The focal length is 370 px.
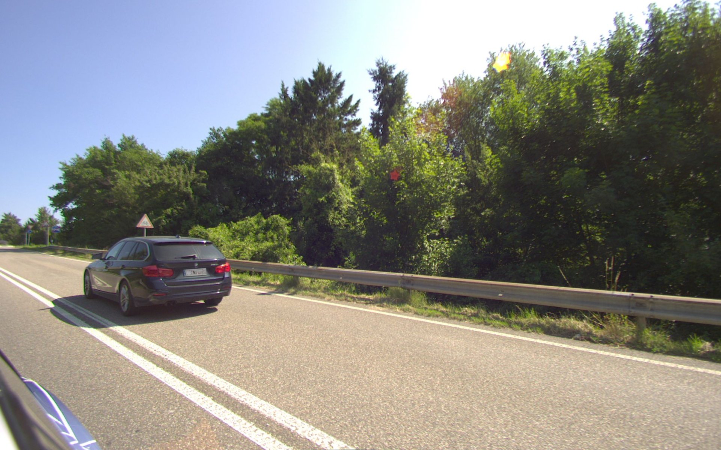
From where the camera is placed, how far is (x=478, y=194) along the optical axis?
663 inches

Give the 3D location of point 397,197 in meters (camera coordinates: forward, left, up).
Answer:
(13.49, -1.52, 0.93)

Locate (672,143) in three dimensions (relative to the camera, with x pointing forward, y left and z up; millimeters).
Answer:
(9299, -7884, 1945)

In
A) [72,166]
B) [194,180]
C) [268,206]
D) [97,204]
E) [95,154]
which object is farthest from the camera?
[72,166]

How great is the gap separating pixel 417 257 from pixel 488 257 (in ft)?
11.3

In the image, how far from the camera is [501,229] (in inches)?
604

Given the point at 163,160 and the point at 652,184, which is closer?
the point at 652,184

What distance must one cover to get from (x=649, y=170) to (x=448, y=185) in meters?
5.35

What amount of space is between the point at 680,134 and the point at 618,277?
399 centimetres

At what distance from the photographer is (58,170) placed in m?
50.7

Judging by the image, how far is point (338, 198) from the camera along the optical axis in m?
20.3

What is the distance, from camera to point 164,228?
3103 cm

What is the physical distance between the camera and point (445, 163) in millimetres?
12641

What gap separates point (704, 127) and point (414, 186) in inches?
312

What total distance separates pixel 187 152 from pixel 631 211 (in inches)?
1719

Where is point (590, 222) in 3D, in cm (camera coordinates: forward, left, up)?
(1027, -646, 4)

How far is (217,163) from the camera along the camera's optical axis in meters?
40.4

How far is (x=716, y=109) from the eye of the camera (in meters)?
10.2

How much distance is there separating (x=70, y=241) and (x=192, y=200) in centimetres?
2028

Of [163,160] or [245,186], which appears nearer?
[245,186]

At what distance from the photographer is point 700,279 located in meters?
7.98

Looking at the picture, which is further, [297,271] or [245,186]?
[245,186]

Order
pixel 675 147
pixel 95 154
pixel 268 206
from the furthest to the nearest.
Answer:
pixel 95 154 → pixel 268 206 → pixel 675 147
